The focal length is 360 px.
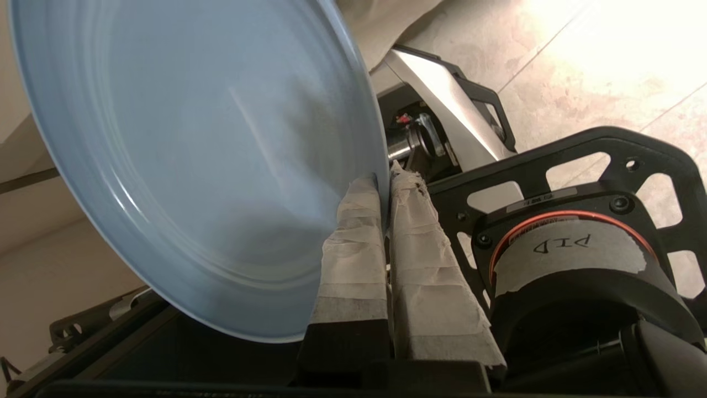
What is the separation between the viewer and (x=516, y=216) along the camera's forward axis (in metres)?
0.246

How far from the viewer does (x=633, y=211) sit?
21.5 cm

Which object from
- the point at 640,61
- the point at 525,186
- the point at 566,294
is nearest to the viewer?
the point at 566,294

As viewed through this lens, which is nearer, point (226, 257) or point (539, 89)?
point (226, 257)

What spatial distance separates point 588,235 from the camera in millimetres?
202

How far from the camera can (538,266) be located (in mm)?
197

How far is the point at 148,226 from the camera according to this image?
7.98 inches

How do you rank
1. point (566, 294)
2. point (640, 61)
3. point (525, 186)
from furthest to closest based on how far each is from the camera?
point (640, 61) > point (525, 186) > point (566, 294)

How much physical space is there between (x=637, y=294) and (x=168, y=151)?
0.251 m

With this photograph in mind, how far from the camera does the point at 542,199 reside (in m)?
0.242

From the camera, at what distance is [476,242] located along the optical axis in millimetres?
267

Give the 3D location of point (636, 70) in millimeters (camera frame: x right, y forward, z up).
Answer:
(642, 796, 294)

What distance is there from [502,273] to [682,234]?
0.120 m

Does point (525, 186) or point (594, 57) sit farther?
point (594, 57)

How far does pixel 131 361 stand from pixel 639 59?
106.6 cm

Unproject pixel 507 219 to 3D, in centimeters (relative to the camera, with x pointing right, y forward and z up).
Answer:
(10.8, 25.0, -1.4)

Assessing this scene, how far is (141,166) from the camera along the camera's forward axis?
196 millimetres

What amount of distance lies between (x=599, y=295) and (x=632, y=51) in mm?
883

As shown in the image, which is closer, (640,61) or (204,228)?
(204,228)

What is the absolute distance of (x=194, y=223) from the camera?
0.206m

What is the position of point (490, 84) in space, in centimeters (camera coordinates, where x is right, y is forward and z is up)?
(35.6, 93.1, 30.3)
